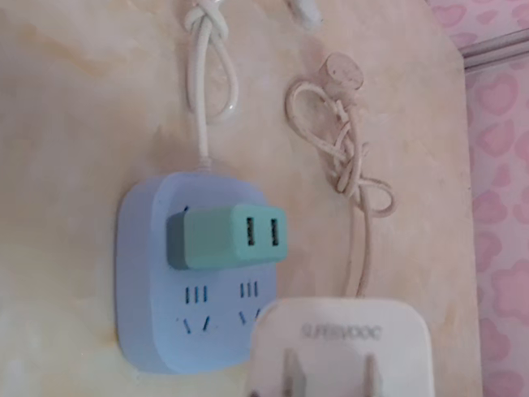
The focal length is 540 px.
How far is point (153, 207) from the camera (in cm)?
26.7
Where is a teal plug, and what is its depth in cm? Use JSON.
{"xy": [237, 235], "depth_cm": 24.8}
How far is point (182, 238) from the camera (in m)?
0.26
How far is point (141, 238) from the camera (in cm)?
26.4
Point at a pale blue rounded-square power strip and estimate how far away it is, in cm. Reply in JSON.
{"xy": [183, 312], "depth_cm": 27.3}
